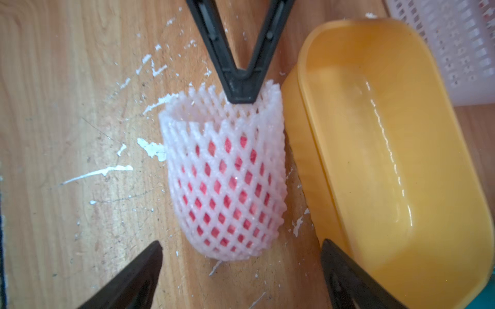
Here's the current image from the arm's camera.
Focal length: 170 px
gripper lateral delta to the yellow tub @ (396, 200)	Right 196 millimeters
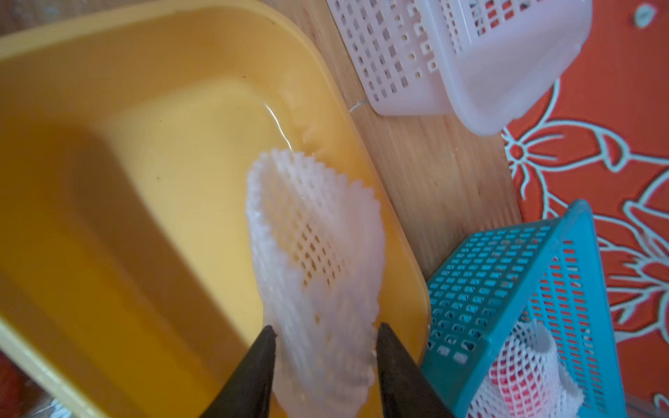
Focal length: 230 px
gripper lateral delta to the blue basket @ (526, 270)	Right 151 millimeters
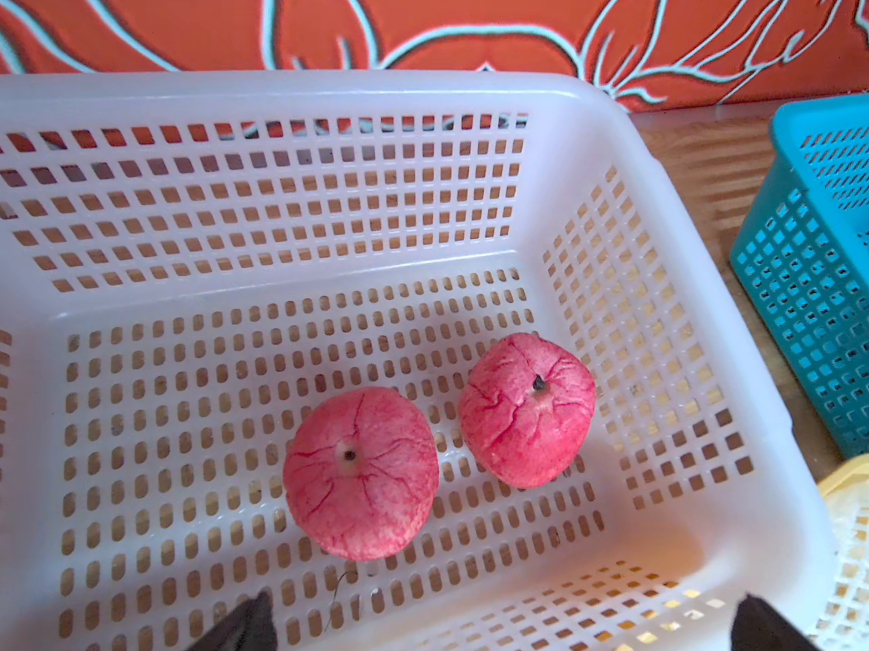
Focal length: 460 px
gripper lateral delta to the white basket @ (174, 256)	Left 173 millimeters
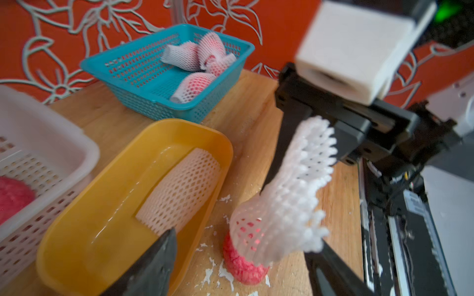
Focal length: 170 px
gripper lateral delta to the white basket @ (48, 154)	Left 331 millimeters
